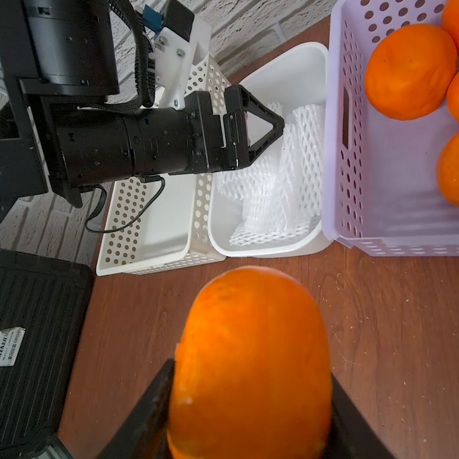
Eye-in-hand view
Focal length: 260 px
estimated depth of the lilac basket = 26 cm.
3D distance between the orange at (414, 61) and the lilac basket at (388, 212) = 12 cm.
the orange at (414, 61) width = 7 cm.
